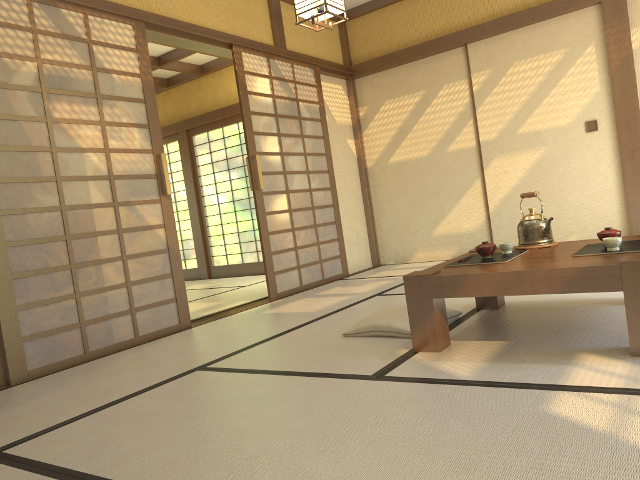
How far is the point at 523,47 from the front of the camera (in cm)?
545

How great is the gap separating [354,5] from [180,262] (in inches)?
152

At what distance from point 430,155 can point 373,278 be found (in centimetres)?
167

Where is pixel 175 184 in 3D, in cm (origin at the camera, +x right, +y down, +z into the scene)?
(-222, -85, 851)

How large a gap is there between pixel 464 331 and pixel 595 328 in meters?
0.58

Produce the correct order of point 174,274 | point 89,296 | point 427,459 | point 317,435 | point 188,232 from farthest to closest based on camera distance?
point 188,232 > point 174,274 > point 89,296 > point 317,435 > point 427,459

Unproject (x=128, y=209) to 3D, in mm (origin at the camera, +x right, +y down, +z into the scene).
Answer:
(-1305, -211, 3775)

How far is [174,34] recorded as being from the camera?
14.1ft

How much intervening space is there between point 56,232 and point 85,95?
0.92 metres

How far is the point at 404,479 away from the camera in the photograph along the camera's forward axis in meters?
1.35

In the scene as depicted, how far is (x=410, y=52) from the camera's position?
6.04m

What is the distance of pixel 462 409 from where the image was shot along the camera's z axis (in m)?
1.75

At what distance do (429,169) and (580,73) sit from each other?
175 centimetres

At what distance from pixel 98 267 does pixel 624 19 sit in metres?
4.81

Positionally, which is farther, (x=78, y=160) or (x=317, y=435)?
(x=78, y=160)

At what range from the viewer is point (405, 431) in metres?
1.64

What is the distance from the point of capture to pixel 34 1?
3.36 metres

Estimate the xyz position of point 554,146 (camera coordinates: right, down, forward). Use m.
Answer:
(2.29, -0.91, 5.40)

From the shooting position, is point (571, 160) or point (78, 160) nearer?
point (78, 160)

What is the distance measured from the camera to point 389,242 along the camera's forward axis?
6.57 meters

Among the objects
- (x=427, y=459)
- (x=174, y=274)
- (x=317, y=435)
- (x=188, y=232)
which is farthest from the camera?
(x=188, y=232)

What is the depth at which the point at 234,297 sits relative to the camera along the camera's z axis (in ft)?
18.0

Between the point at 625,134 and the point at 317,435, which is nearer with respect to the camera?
the point at 317,435
